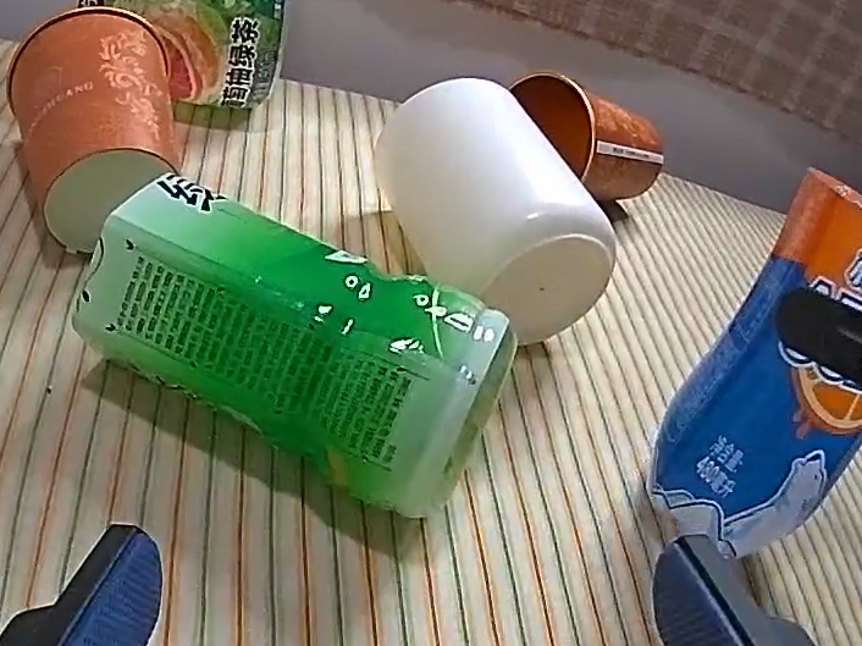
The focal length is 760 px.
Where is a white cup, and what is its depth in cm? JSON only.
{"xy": [502, 206], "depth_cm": 25.6}
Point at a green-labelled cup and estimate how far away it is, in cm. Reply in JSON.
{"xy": [191, 17], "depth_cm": 30.0}
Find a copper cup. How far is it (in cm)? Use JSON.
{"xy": [587, 139], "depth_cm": 34.5}
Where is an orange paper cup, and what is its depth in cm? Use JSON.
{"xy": [93, 121], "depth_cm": 23.1}
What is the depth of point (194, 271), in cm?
19.3
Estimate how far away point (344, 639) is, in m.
0.188
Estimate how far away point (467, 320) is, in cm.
19.5
